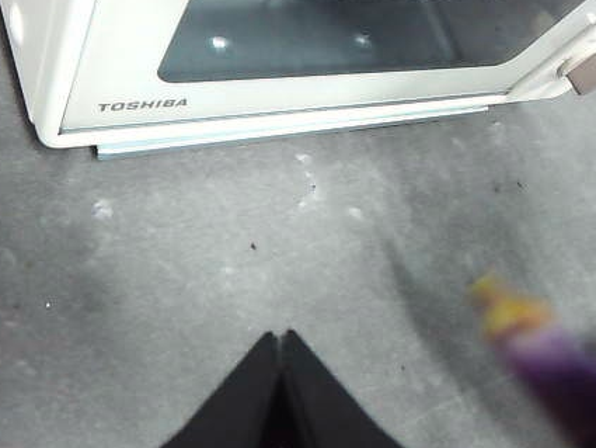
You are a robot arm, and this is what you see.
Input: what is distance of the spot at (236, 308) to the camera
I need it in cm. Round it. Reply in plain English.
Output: From the viewpoint of this photo, the spot at (236, 308) is 32 centimetres away.
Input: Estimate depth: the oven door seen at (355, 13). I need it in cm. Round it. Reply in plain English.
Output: The estimated depth of the oven door seen at (355, 13) from the camera is 42 centimetres.
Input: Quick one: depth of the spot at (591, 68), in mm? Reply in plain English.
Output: The camera sees the spot at (591, 68) at a depth of 405 millimetres.
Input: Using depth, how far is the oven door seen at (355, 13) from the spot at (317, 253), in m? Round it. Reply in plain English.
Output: Straight-line distance, the oven door seen at (355, 13) to the spot at (317, 253): 0.17 metres.
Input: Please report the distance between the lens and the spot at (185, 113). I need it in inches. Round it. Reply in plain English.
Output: The spot at (185, 113) appears at a camera distance of 12 inches.
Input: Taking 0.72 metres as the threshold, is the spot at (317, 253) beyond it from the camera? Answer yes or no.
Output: no
